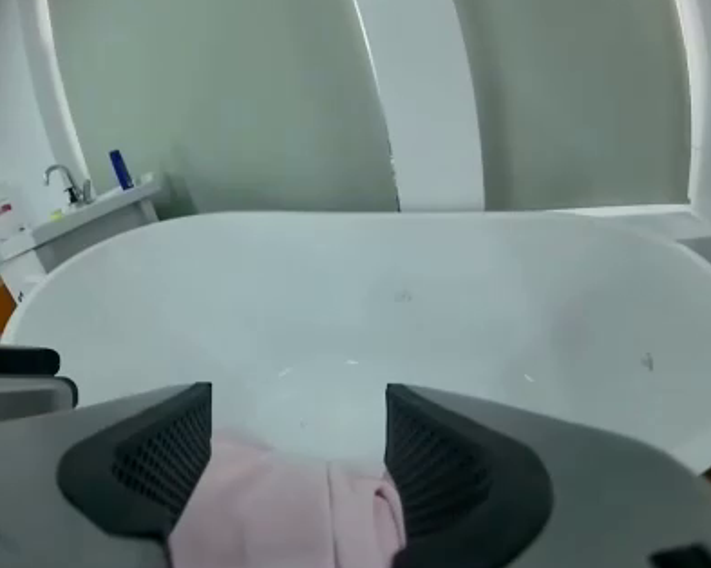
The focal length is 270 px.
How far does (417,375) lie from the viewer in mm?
785

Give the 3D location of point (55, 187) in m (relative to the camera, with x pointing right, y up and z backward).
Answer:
(-1.659, 0.513, -0.881)

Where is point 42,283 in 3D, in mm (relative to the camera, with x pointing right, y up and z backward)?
(-646, -22, -341)

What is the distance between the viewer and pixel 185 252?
0.695 metres

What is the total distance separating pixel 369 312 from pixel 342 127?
54.8 centimetres

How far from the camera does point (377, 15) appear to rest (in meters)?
0.449

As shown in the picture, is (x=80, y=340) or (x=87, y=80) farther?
(x=87, y=80)

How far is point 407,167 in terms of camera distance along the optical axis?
2.091ft

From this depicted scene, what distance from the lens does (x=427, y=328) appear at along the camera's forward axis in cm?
75.7

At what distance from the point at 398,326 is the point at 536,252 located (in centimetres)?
39.5

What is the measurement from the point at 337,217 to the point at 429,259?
25.8 cm

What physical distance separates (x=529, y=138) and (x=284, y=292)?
0.827m

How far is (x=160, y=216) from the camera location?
1.043 meters

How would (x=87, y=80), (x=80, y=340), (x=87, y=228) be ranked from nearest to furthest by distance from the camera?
(x=80, y=340) → (x=87, y=228) → (x=87, y=80)

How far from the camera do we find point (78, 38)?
0.554m

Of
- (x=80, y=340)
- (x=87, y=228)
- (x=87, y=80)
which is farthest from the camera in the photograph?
(x=87, y=80)

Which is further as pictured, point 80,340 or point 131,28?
point 131,28

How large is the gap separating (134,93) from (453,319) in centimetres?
144.5

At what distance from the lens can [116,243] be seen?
541mm

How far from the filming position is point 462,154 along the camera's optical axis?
60.1cm

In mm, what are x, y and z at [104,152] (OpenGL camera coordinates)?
(-1240, 651, -896)

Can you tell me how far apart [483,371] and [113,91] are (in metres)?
1.775

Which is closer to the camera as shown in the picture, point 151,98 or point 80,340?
point 80,340
